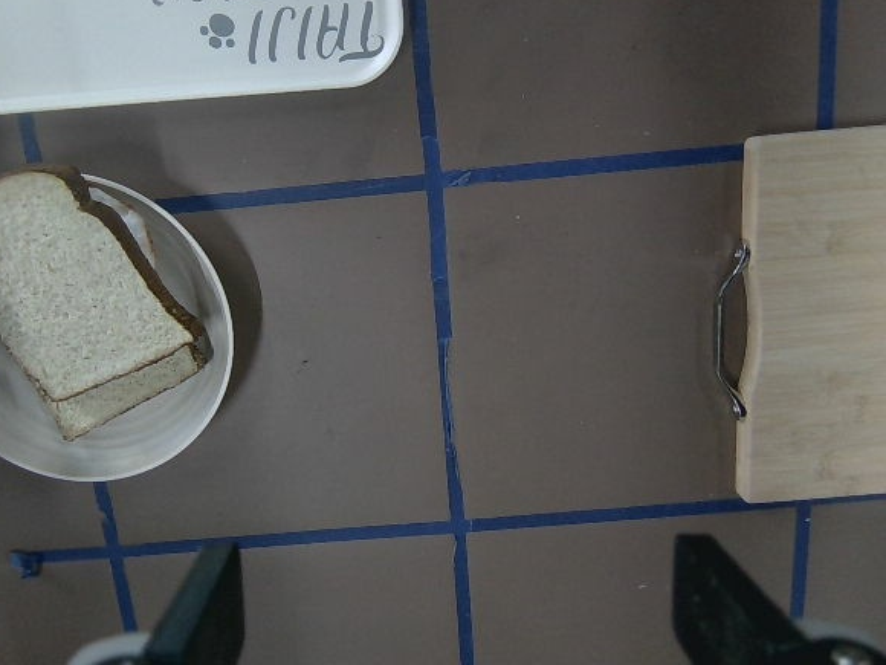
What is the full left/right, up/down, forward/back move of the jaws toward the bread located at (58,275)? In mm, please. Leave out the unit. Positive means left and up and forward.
[218, 47, 270]

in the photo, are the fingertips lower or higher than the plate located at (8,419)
lower

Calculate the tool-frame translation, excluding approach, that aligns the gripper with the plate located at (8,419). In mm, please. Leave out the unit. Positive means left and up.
[272, -50]

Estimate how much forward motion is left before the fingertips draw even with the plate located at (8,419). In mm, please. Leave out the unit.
303

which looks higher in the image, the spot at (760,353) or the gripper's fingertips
the spot at (760,353)

